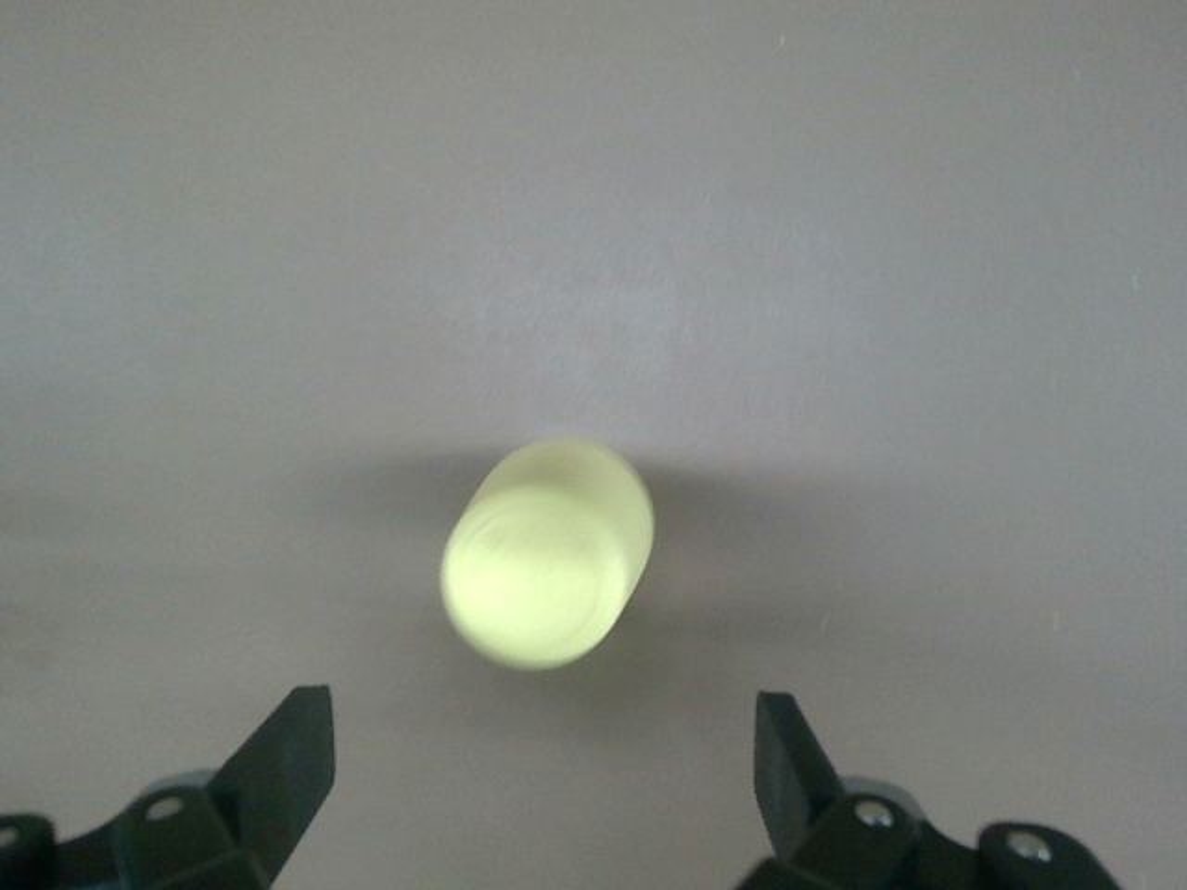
For the small yellow plastic cup, the width is 5.8 cm.
The range from the camera to the small yellow plastic cup is 21.6 cm.
